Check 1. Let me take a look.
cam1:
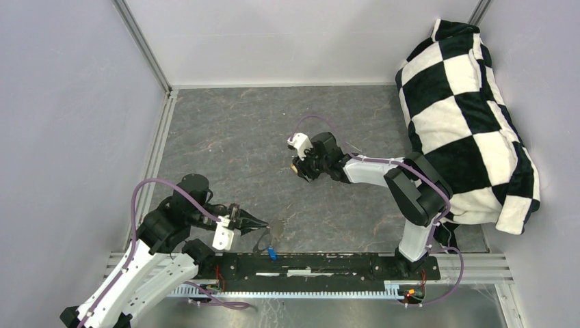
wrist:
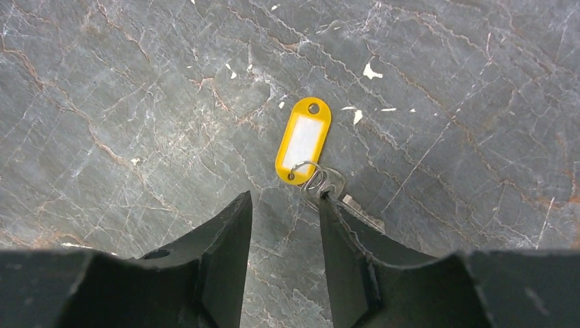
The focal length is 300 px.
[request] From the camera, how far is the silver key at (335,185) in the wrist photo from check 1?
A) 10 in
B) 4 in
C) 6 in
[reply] C
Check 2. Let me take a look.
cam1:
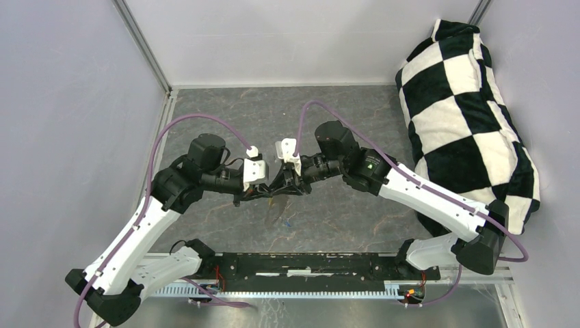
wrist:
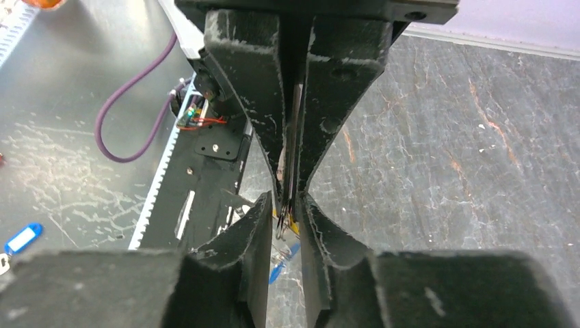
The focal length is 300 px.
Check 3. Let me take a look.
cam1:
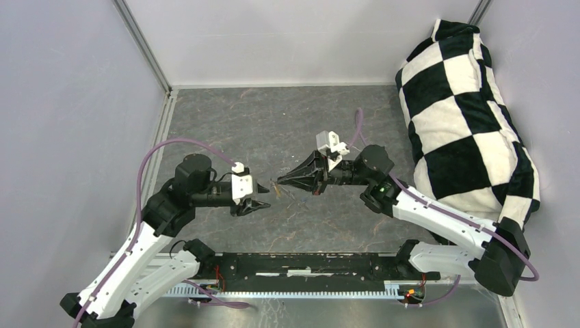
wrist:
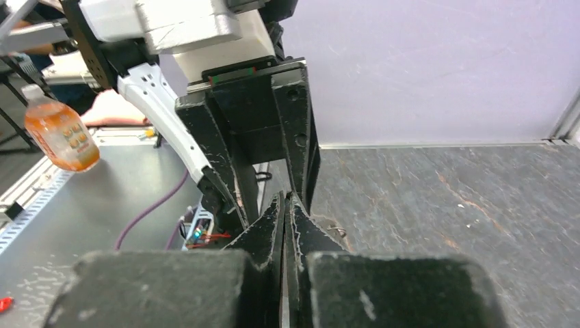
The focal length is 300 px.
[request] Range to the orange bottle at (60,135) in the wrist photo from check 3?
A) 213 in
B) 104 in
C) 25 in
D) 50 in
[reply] C
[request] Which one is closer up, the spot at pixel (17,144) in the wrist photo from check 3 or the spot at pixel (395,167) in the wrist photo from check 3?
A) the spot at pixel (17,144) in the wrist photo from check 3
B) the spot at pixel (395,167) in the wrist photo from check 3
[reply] B
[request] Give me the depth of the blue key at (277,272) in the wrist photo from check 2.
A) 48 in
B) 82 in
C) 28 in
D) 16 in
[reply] D
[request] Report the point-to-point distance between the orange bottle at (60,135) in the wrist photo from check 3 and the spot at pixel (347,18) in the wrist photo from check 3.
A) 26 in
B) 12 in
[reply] A
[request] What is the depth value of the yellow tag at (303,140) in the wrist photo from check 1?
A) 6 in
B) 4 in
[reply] A
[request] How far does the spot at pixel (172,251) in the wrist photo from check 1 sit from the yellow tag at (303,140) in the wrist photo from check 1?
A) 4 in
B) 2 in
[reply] A
